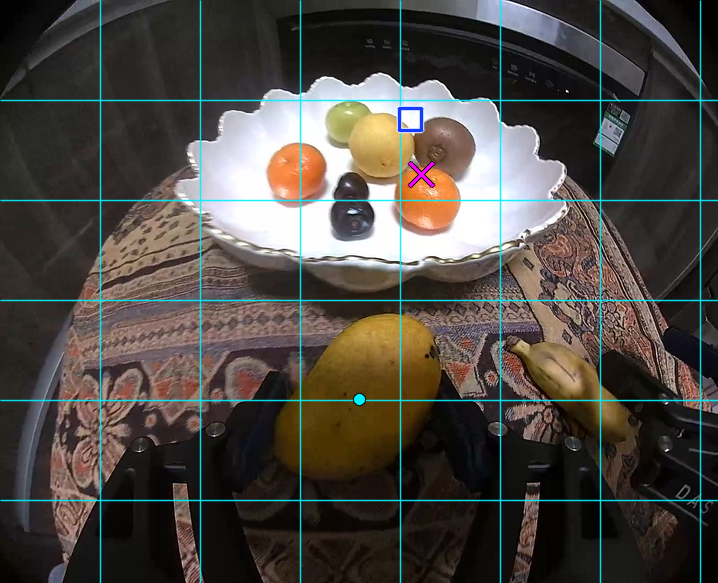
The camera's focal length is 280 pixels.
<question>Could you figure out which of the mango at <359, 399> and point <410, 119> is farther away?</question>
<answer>That would be point <410, 119>.</answer>
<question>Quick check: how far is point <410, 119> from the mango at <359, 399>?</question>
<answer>Around 283 mm, point to point.</answer>
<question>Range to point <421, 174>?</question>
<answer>The depth is 165 mm.</answer>
